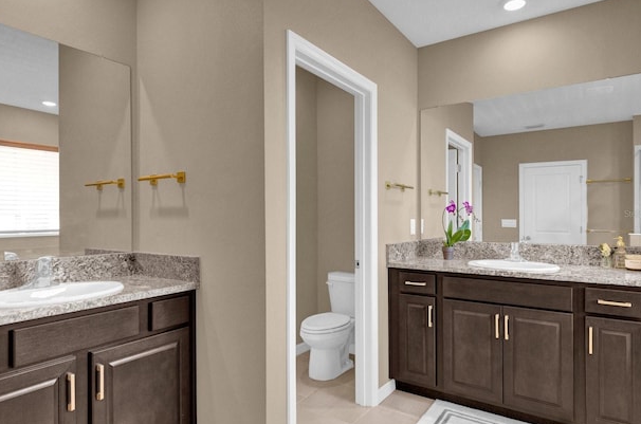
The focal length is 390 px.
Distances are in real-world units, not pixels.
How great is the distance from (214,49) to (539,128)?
2.23 metres

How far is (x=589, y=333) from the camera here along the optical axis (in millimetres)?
2105

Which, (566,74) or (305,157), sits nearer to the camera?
(566,74)

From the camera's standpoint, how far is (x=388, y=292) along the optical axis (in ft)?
9.19

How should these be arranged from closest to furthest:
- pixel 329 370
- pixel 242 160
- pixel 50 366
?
pixel 50 366
pixel 242 160
pixel 329 370

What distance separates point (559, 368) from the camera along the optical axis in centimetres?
219

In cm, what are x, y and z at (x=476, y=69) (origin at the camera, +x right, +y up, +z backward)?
(118, 108, -297)

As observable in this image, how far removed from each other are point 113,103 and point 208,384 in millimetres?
1594

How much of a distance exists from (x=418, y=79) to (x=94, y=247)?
8.63 ft

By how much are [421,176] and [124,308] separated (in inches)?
91.7

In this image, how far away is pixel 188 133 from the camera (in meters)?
2.02

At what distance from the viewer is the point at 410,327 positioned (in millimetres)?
2707

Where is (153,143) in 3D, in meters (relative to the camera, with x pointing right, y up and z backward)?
(-0.90, 0.37, -2.15)

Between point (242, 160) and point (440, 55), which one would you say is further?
point (440, 55)

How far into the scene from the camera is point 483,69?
9.64 ft

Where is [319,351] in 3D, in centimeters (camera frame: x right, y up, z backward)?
(0, -105, -296)

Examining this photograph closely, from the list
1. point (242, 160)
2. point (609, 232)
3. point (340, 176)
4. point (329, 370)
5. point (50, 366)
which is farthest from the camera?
point (340, 176)

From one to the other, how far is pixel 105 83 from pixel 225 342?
153 centimetres

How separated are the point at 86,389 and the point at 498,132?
2.92m

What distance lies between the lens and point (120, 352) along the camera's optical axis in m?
1.69

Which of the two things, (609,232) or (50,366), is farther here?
(609,232)

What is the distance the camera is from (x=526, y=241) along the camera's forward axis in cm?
278

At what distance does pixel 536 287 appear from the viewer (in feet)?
7.36
